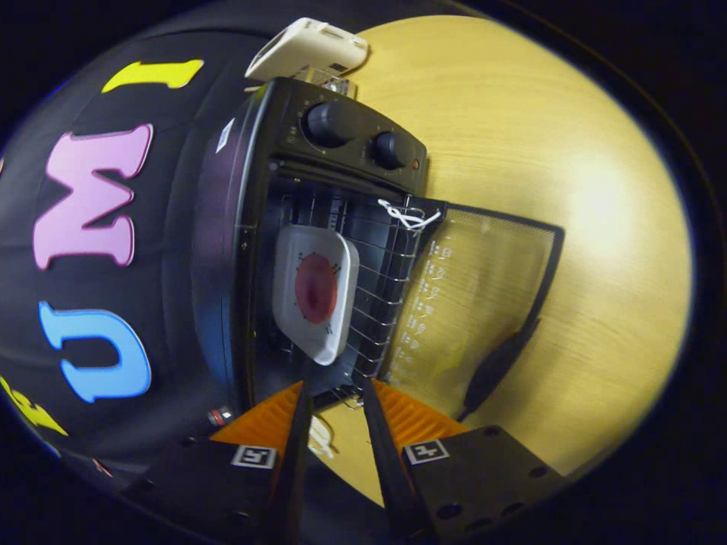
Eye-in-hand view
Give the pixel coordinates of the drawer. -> I don't see any drawer in this image.
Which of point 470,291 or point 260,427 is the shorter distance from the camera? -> Point 260,427.
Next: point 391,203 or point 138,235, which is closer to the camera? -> Point 391,203.
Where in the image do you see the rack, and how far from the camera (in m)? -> 385,288, 0.252 metres
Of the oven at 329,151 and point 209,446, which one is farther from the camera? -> The oven at 329,151.
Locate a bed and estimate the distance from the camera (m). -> I can't tell, because I don't see any bed.
